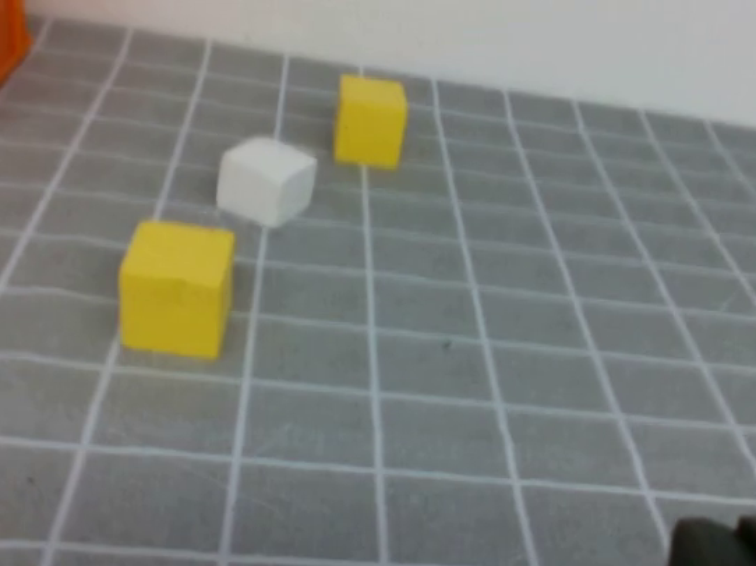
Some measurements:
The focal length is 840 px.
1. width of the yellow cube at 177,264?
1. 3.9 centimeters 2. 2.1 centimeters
1.
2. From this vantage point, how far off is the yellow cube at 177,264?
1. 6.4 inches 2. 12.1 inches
2.
